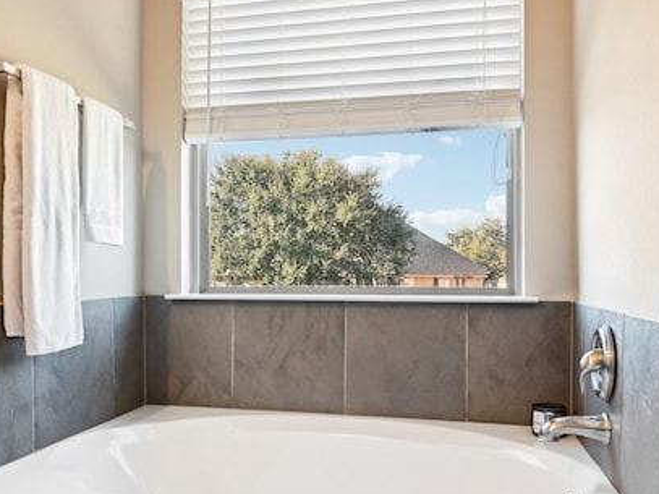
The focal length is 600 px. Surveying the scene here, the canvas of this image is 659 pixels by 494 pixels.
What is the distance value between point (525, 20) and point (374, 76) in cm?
52

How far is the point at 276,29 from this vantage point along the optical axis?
7.29 ft

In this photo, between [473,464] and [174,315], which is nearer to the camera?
[473,464]

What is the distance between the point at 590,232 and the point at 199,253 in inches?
54.2

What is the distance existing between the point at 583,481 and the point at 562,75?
1.24m

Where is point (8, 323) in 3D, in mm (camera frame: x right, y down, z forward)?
(-803, 191, 1471)

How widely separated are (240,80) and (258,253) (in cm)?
64

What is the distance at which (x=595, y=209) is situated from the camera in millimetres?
1654

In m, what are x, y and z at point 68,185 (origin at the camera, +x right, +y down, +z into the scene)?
(-0.71, -0.17, 1.62)

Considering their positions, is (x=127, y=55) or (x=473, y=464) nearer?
(x=473, y=464)

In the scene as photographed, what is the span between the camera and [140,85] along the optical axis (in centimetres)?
225

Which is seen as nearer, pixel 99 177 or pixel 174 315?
pixel 99 177

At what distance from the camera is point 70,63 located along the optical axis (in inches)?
71.1

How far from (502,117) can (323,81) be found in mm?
636

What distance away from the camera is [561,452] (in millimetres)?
1632

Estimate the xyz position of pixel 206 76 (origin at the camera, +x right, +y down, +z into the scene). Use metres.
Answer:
(-0.46, -0.63, 2.25)

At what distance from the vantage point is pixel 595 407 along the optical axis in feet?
5.19

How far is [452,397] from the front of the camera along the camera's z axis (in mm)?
1964

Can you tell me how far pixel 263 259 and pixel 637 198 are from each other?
53.0 inches

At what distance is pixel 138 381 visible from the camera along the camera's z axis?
217 centimetres

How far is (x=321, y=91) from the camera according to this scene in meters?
2.17
